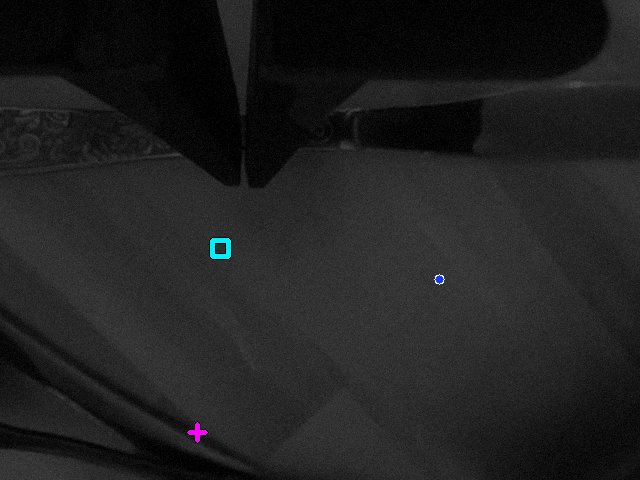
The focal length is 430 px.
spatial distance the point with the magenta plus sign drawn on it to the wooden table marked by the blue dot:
85 mm
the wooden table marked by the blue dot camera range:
128 mm
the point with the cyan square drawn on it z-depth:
124 mm
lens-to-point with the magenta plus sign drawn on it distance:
128 mm
